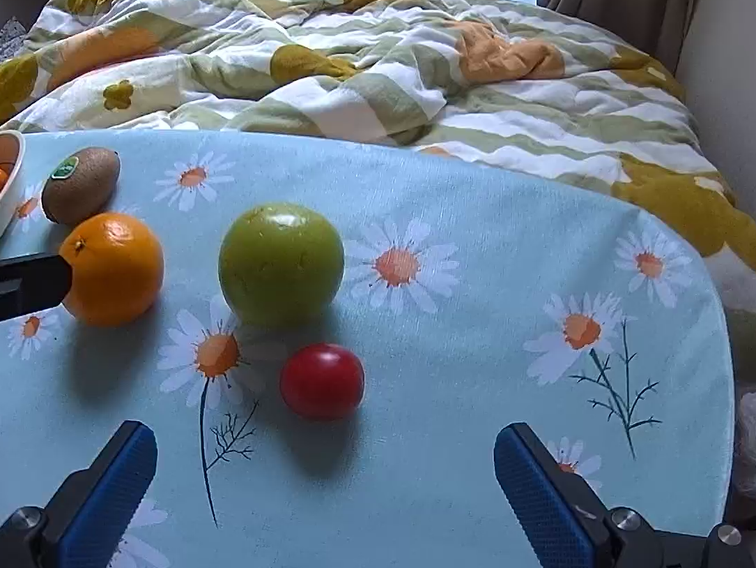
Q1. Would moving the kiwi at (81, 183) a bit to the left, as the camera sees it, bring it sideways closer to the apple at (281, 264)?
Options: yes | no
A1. no

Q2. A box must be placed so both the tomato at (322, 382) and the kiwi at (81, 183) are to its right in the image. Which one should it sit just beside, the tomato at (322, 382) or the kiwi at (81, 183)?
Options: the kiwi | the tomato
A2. the kiwi

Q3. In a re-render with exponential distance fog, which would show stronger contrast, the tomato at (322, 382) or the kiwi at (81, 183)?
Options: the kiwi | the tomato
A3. the tomato

